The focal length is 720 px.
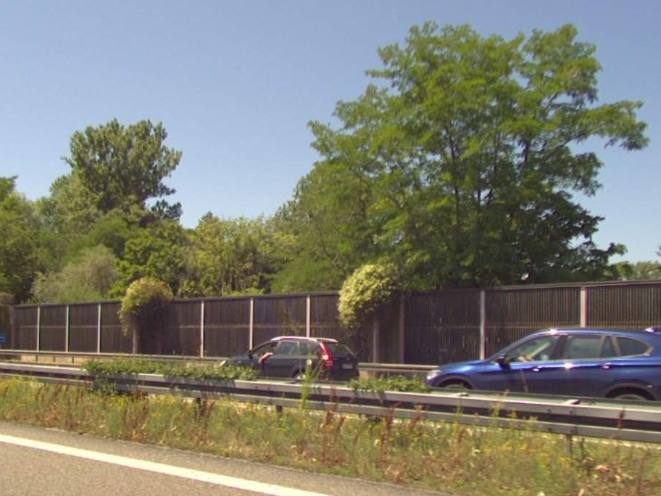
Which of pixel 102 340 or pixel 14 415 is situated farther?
pixel 102 340

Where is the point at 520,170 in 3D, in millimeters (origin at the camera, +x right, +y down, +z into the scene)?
(7831, -3092, 31769)

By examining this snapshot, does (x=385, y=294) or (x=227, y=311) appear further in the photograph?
(x=227, y=311)

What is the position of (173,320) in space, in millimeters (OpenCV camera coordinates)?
(-9121, 4063, 41032)

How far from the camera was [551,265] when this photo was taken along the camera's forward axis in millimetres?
32512

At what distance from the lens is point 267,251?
1856 inches

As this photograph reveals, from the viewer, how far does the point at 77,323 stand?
44.9 meters

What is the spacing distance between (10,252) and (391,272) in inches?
1570

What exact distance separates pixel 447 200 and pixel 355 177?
9.59 m

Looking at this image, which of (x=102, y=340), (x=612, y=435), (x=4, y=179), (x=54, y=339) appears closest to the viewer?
(x=612, y=435)

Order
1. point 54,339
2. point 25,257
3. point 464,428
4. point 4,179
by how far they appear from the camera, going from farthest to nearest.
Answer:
point 4,179, point 25,257, point 54,339, point 464,428

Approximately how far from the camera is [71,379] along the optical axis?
12.5 metres

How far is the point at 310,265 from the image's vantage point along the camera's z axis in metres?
39.7

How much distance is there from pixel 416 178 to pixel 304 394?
2450 cm

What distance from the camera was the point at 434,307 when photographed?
3168 cm

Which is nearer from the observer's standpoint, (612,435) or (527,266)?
(612,435)

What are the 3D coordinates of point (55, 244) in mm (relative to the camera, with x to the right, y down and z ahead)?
(-26530, -415, 67578)

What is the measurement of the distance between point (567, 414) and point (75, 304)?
42.5 meters

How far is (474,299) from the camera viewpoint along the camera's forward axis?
3053 cm

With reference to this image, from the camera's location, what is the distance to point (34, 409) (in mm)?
11258

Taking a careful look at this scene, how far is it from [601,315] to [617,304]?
0.65 m

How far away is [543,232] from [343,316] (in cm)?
959

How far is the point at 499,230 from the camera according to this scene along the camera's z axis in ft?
114
